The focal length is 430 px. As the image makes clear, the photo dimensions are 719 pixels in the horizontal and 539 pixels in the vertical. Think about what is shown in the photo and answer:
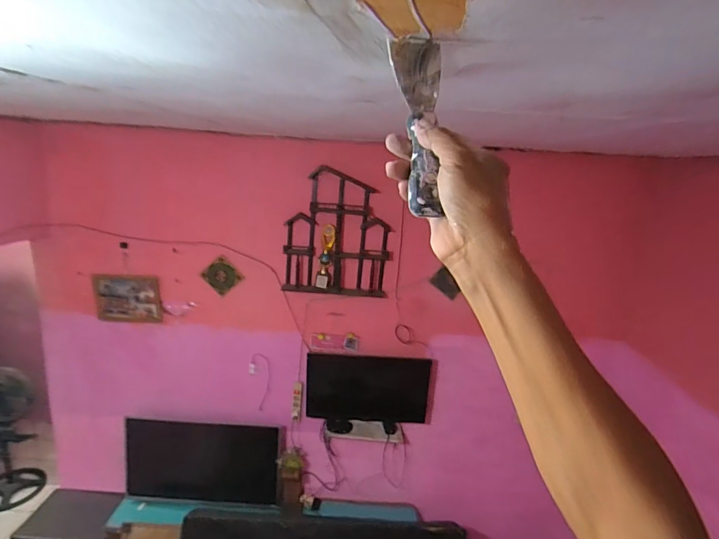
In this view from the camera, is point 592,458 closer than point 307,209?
Yes

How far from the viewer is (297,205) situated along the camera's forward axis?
2462 millimetres

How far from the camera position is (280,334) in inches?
107.68

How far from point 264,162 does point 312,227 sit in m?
0.448

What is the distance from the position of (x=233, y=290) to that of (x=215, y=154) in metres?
0.821

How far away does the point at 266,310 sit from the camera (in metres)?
2.694

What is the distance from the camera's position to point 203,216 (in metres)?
2.537

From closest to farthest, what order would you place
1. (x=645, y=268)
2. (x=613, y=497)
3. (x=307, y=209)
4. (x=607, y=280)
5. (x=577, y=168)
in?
(x=613, y=497) → (x=645, y=268) → (x=607, y=280) → (x=577, y=168) → (x=307, y=209)

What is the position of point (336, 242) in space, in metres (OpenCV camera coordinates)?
(-0.136, -0.162, 2.558)

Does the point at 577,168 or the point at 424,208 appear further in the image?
the point at 577,168

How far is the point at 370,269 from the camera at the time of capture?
261.1 cm

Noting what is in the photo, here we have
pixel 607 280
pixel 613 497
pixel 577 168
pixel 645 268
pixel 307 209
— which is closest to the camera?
pixel 613 497

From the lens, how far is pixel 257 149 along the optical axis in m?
2.373

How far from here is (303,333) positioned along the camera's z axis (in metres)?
2.726

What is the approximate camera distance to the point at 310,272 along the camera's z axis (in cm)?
262.6

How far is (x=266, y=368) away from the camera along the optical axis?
2801 mm

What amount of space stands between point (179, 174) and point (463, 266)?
2.526 meters

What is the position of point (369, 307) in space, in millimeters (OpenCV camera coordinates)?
(65, 243, 2720)

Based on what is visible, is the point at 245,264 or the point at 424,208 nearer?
the point at 424,208

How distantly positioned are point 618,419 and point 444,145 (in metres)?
0.215

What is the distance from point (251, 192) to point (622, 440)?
239.5 cm

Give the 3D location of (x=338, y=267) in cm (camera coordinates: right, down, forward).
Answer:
(-12.8, -1.0, 262.1)
